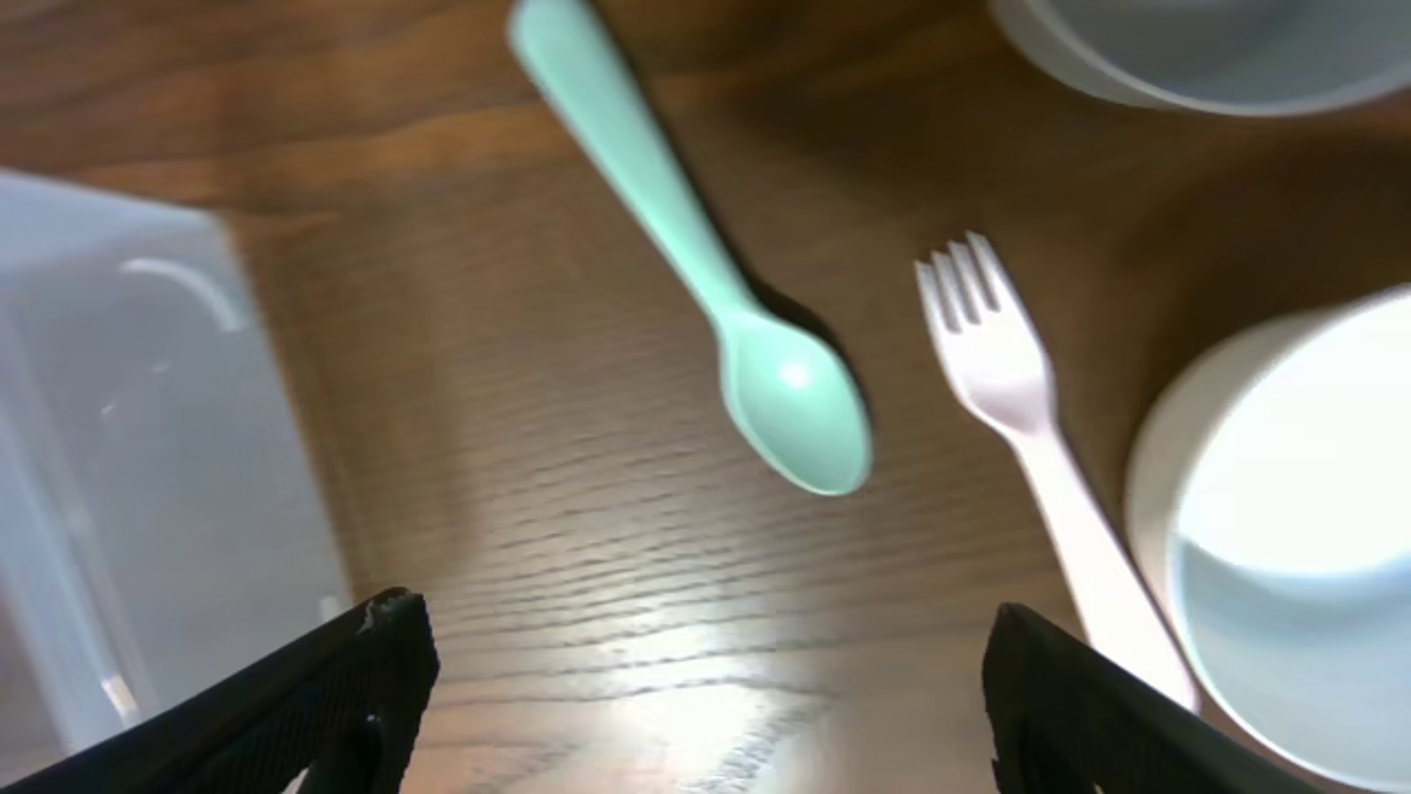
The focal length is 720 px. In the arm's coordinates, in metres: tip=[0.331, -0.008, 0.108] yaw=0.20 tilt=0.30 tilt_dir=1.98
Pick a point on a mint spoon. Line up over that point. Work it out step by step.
Mint spoon: pixel (790, 395)
Going straight down, the gripper lands at: (727, 455)
Offset right in the picture ≈ 0.018 m
Offset up in the picture ≈ 0.020 m
Picture right, in the arm's axes = (cos(yaw), sin(yaw)) = (cos(0.20), sin(0.20)) = (0.980, 0.199)
Picture up, in the arm's axes = (-sin(yaw), cos(yaw)) = (-0.199, 0.980)
Move = offset right · picture right + offset up · picture up = 0.018 · (0.980, 0.199) + 0.020 · (-0.199, 0.980) = (0.014, 0.023) m
Goal = tip + move = (0.331, -0.008) + (0.014, 0.023) = (0.345, 0.015) m
Length of the move = √(0.014² + 0.023²) = 0.027 m
Lined up before moving (within 0.02 m)? 0.027 ≥ 0.02, so no
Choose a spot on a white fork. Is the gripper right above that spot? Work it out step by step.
White fork: pixel (993, 353)
Going straight down, the gripper lands at: (727, 455)
Offset right in the picture ≈ 0.075 m
Offset up in the picture ≈ 0.032 m
Picture right, in the arm's axes = (cos(yaw), sin(yaw)) = (cos(0.20), sin(0.20)) = (0.980, 0.199)
Picture up, in the arm's axes = (-sin(yaw), cos(yaw)) = (-0.199, 0.980)
Move = offset right · picture right + offset up · picture up = 0.075 · (0.980, 0.199) + 0.032 · (-0.199, 0.980) = (0.067, 0.046) m
Goal = tip + move = (0.331, -0.008) + (0.067, 0.046) = (0.398, 0.038) m
Length of the move = √(0.067² + 0.046²) = 0.081 m
Lined up (within 0.02 m)? 0.081 ≥ 0.02, so no
